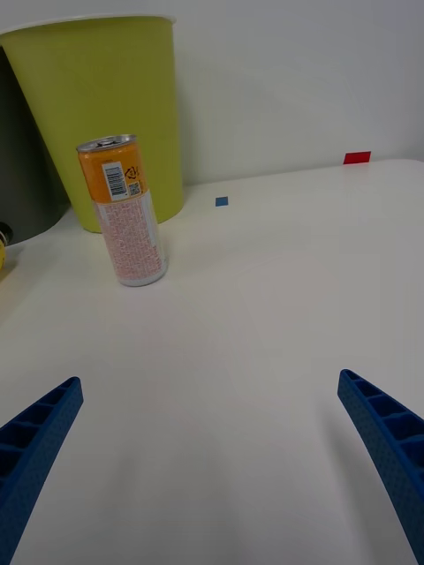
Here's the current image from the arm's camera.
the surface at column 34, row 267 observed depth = 0.41m.
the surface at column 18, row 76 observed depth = 0.39m.
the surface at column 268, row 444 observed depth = 0.19m.
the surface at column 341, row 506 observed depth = 0.16m.
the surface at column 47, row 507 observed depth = 0.17m.
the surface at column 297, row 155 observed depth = 0.59m.
